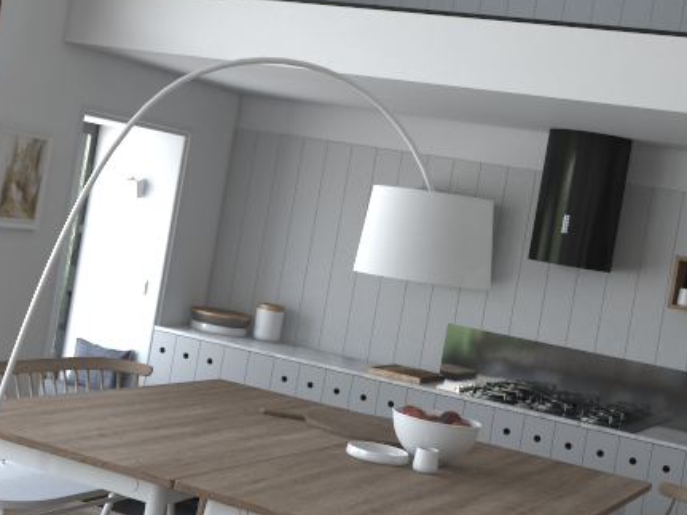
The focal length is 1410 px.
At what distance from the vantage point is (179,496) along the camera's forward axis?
418 cm

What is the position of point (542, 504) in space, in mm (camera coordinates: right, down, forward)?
(632, 789, 4665)

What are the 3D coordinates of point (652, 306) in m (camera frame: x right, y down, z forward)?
(1.56, 0.25, 7.42)

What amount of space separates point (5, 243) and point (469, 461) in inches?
98.7

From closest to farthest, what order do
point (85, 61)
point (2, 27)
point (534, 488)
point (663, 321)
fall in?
point (534, 488)
point (2, 27)
point (85, 61)
point (663, 321)

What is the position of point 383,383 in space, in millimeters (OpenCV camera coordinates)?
(199, 645, 7360)

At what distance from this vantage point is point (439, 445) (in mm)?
4917

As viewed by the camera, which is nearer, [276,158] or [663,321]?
[663,321]

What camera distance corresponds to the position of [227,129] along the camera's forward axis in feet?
27.2

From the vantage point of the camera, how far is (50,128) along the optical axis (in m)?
6.64

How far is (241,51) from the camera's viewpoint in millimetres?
6240

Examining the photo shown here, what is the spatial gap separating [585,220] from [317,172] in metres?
1.70

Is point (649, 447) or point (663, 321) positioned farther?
point (663, 321)

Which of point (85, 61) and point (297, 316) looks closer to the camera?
point (85, 61)

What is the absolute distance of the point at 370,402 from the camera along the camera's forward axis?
738 cm

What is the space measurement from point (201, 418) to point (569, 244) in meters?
2.71

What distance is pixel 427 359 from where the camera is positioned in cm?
787

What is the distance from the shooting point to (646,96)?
556cm

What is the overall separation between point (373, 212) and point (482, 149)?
3.27 meters

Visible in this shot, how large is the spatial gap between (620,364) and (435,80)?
228cm

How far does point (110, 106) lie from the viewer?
7093 mm

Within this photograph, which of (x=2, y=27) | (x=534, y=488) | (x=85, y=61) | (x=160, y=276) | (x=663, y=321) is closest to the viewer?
(x=534, y=488)

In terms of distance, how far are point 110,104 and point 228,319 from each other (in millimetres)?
1547
